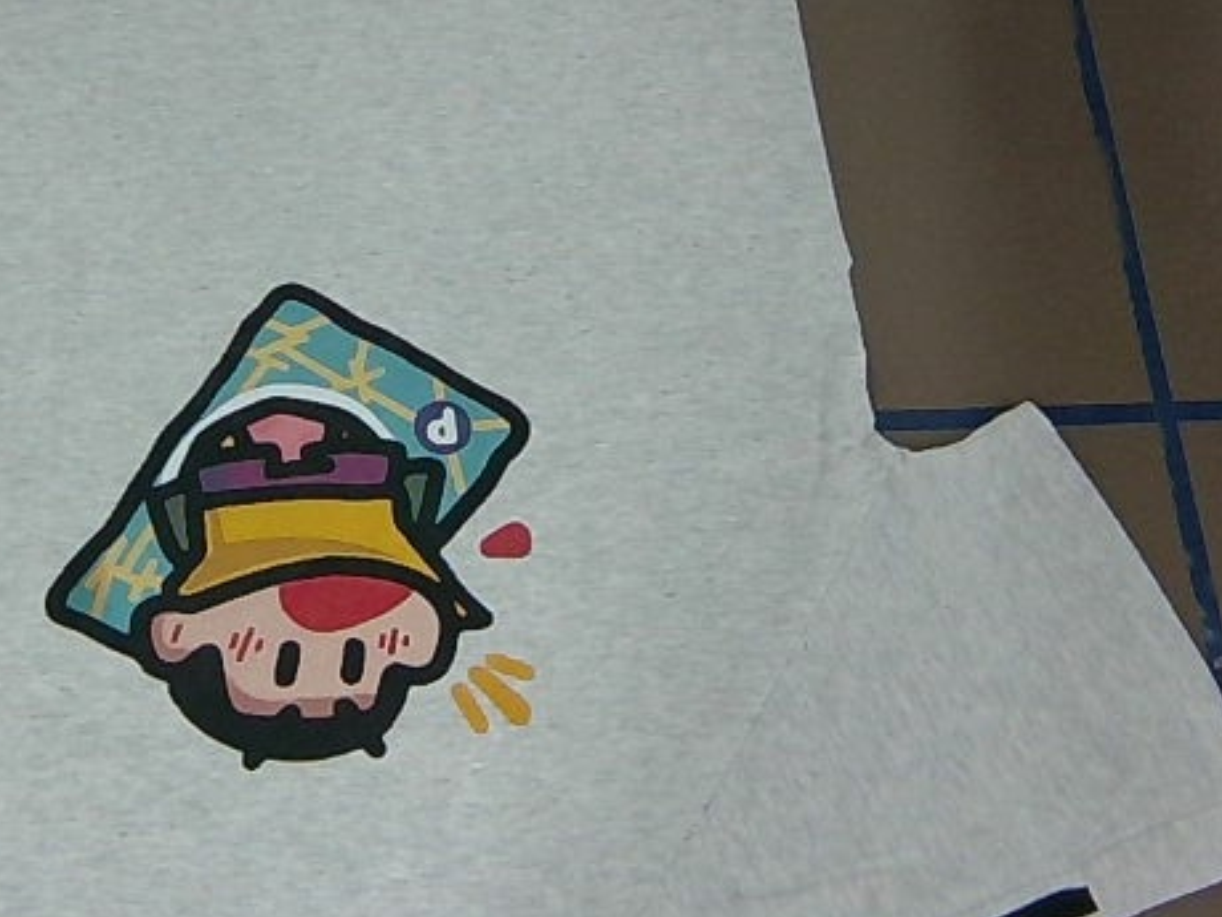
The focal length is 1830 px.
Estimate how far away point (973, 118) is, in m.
0.920
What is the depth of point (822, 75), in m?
0.922
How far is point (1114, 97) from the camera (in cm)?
92.9
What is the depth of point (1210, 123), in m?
0.926
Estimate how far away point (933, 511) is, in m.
0.825
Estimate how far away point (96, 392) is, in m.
0.831
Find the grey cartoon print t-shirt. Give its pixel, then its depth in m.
(293, 511), 0.816 m
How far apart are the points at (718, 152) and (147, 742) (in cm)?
38.5
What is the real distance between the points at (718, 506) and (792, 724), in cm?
9.9
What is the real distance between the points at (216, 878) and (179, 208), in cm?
30.2
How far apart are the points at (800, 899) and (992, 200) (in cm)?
34.4
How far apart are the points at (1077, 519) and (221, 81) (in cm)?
45.1
